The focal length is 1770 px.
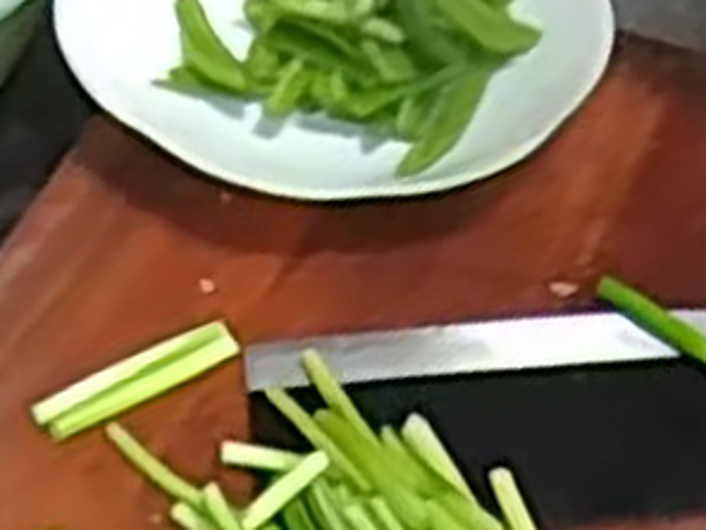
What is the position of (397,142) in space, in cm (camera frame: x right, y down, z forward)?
(1.7, -4.6, 66.1)

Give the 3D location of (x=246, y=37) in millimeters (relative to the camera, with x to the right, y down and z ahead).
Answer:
(-42, -90, 693)

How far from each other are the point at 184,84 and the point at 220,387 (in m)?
0.128

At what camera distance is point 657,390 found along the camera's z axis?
60.9 cm

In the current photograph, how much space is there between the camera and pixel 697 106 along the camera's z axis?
2.296 ft

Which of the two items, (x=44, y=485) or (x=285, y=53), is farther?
(x=285, y=53)

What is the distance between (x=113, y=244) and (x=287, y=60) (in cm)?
9.7

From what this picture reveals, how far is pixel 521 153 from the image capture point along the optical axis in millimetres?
645

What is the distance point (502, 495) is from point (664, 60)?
226mm

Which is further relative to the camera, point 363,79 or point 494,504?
point 363,79

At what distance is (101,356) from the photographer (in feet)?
1.985

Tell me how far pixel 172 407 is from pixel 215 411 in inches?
0.57

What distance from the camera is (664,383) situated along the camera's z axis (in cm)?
61.1

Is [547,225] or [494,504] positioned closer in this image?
[494,504]

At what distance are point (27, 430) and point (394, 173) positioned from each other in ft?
0.524

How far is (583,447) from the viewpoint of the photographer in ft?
1.969

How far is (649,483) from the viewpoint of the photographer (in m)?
0.595

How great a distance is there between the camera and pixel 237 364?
0.605 meters

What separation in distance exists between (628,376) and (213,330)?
5.65 inches

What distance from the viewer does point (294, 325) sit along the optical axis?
62.8cm

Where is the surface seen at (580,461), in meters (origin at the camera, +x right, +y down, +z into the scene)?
(0.077, 0.066, 0.599)
